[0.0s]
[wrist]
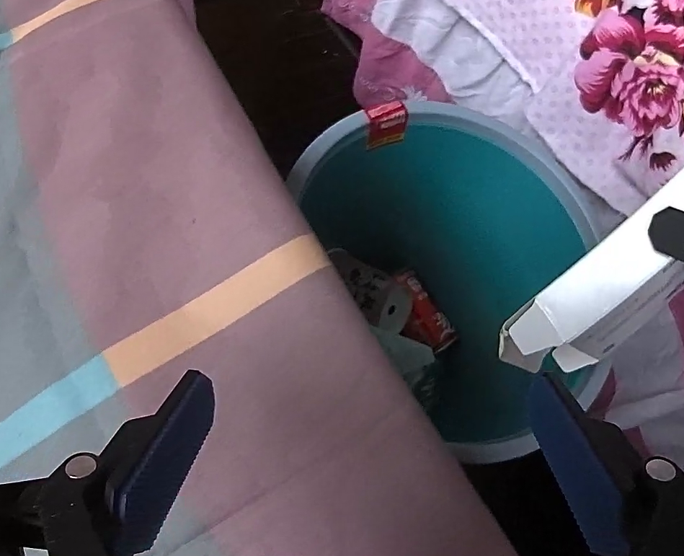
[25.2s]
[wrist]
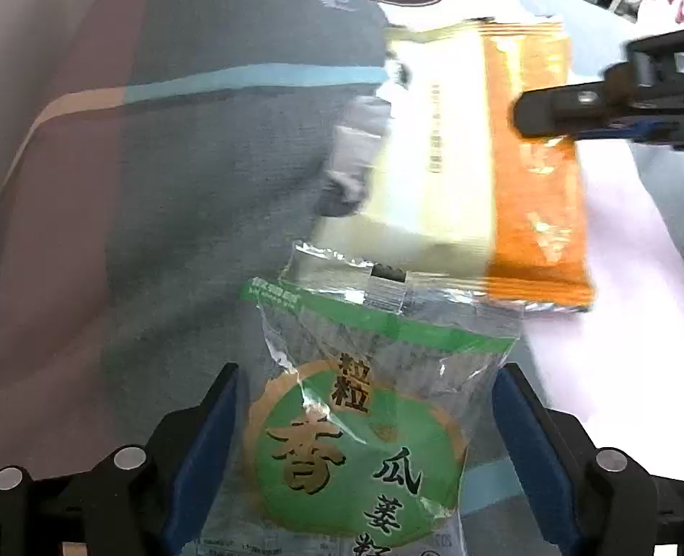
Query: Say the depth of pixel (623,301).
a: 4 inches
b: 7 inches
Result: b
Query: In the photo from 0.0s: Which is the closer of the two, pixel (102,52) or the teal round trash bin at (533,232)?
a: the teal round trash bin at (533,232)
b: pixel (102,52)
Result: b
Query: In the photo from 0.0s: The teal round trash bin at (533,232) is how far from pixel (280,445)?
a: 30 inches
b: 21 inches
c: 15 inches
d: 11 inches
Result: d
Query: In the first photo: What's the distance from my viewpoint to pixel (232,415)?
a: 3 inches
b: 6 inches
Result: b
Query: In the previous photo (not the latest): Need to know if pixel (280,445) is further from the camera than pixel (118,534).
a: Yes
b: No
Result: a
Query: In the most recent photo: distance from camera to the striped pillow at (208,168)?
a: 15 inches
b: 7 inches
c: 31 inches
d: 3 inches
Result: b
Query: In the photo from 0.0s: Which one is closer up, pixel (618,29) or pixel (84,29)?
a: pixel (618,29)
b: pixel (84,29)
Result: b
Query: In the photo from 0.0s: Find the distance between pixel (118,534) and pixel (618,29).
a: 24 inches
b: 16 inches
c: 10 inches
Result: b
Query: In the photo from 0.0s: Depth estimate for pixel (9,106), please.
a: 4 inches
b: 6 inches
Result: b
